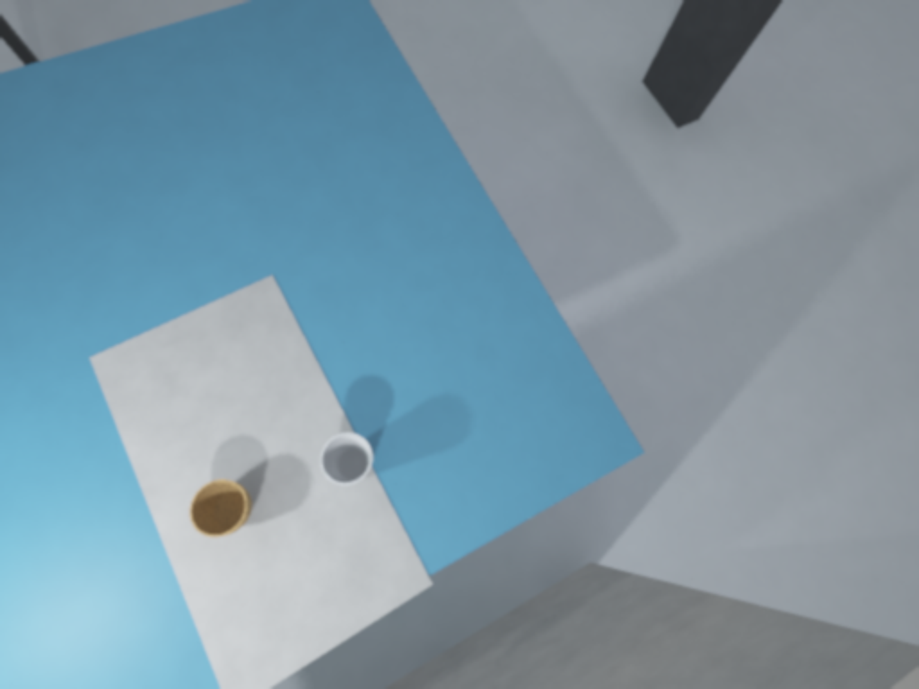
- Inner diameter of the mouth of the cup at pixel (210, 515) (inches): 3.0 inches
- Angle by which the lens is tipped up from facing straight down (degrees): 19 deg
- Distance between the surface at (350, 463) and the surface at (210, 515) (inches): 8.9 inches
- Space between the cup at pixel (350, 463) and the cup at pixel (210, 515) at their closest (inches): 4.7 inches
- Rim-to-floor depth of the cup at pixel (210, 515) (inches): 2.4 inches
